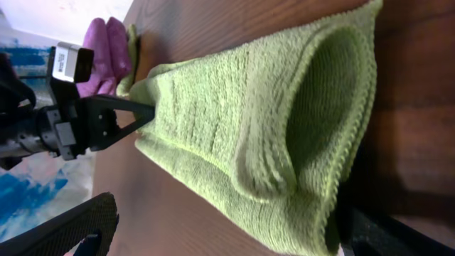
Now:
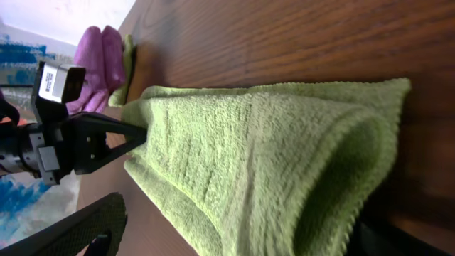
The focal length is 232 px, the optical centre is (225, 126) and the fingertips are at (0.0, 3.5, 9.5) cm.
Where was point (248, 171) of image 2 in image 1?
[248, 107]
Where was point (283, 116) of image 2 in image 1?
[273, 47]
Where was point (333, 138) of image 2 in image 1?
[312, 46]
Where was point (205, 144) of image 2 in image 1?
[210, 101]
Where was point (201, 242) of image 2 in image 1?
[208, 187]
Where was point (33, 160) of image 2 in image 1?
[52, 139]
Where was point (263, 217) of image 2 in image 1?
[260, 129]
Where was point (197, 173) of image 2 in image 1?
[203, 131]
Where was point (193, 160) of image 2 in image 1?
[199, 120]
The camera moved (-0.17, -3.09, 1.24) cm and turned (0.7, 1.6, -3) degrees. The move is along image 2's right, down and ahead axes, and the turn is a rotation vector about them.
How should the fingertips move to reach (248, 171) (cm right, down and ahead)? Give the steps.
Same point in image 1: (248, 107)
Lens distortion: small
Corrected for the turn = (248, 107) rotated by (-0.7, -1.6, 3) degrees = (242, 111)
Shift in y = 111 − 171 = -60 px
Pixels from centre = 111 − 126 = -15 px
Depth = (focal length × move down − pixels from centre × move ahead) ÷ shift = (232 × (-3.09) − (-15) × 1.24) ÷ (-60) = (-716.88 − (-18.6)) ÷ (-60) = -698.28 ÷ (-60) = 11.6 cm
Right of the camera = (x − centre x) × depth ÷ focal length = (248 − 225) × 11.6 ÷ 232 = 1.2 cm
Down from the camera = (y − centre y) × depth ÷ focal length = (171 − 126) × 11.6 ÷ 232 = 2.2 cm
Offset = (right, down, depth) − fingertips = (1.2, 2.2, 11.6) − (0.0, 3.5, 9.5) = (1.2, -1.3, 2.1) cm
Would the fingertips close on that exact spot? no
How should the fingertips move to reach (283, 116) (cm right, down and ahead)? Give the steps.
Same point in image 1: (273, 47)
Lens distortion: small
Corrected for the turn = (273, 47) rotated by (-0.7, -1.6, 3) degrees = (270, 53)
Shift in y = 53 − 116 = -63 px
Pixels from centre = 53 − 126 = -73 px
Depth = (focal length × move down − pixels from centre × move ahead) ÷ shift = (232 × (-3.09) − (-73) × 1.24) ÷ (-63) = (-716.88 − (-90.52)) ÷ (-63) = -626.36 ÷ (-63) = 9.9 cm
Right of the camera = (x − centre x) × depth ÷ focal length = (283 − 225) × 9.9 ÷ 232 = 2.5 cm
Down from the camera = (y − centre y) × depth ÷ focal length = (116 − 126) × 9.9 ÷ 232 = -0.4 cm
Offset = (right, down, depth) − fingertips = (2.5, -0.4, 9.9) − (0.0, 3.5, 9.5) = (2.5, -3.9, 0.4) cm
Would the fingertips close on that exact spot? no
